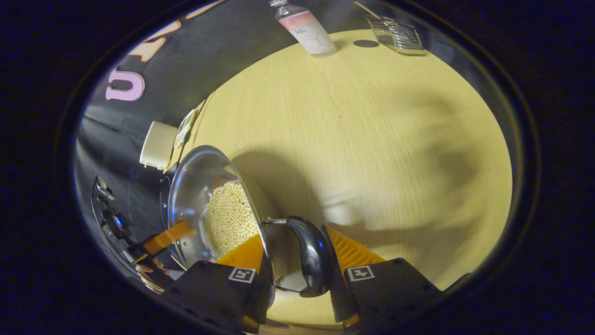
1. Work out which of the spot at pixel x=240, y=113 and the spot at pixel x=322, y=106 is closer to the camera.
the spot at pixel x=322, y=106
2. What's the range from the camera to the spot at pixel x=410, y=229? A rough figure will do. Say it as you would aloud.
ten centimetres
3. which one closer to camera, the spot at pixel x=238, y=71 or the spot at pixel x=234, y=158?
the spot at pixel x=234, y=158
4. how far the spot at pixel x=251, y=117 from the spot at pixel x=322, y=106
A rough figure will do. Say it as you would aloud.
fourteen centimetres
5. From this vantage point, how far off is the spot at pixel x=251, y=117? A rough figure will do. Say it as you would aloud.
twenty-five centimetres
6. Camera distance of the spot at pixel x=306, y=84? A rough figure will do. Say it as you would aloud.
twenty centimetres
